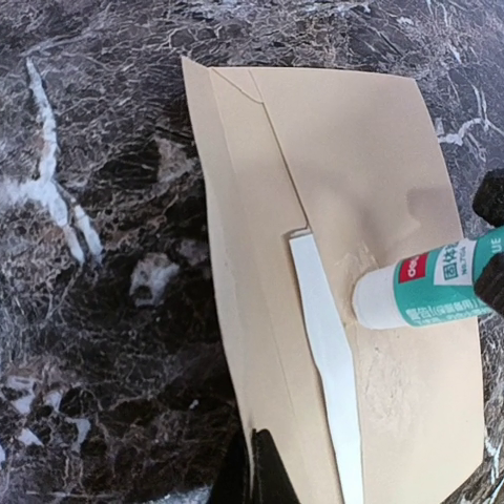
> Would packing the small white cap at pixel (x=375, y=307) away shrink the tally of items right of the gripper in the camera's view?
Yes.
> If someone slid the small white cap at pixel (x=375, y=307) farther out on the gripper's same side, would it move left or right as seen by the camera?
Right.
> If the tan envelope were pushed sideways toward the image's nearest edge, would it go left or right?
Right.
